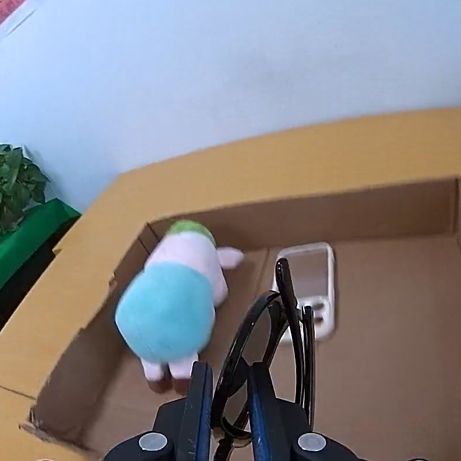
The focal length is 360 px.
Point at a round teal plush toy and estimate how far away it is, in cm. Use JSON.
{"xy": [163, 319], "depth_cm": 34.1}
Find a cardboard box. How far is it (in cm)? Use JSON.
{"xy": [412, 366], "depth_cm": 29.7}
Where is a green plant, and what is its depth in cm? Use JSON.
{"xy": [4, 182], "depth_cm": 104.0}
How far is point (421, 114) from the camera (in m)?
0.682
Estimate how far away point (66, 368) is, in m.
0.383
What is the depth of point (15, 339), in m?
0.611
